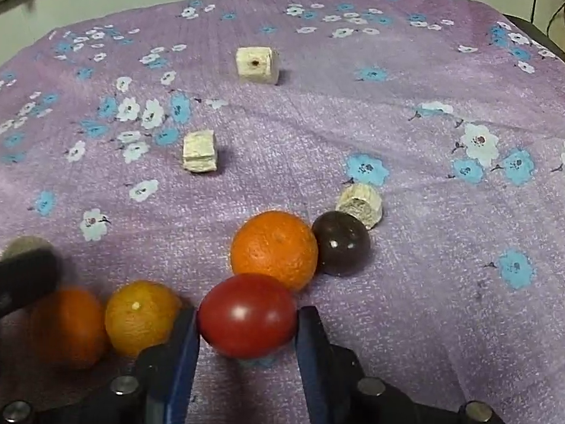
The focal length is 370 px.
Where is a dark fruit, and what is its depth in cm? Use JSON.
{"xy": [342, 238], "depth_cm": 13.7}
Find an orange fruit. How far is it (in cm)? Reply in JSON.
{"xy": [273, 243], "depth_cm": 13.0}
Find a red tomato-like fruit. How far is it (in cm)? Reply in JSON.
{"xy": [247, 318], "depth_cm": 10.3}
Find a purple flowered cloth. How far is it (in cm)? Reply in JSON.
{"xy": [543, 273], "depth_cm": 12.4}
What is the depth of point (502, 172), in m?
0.163
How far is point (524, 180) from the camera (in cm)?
15.6
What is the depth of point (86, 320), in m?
0.123
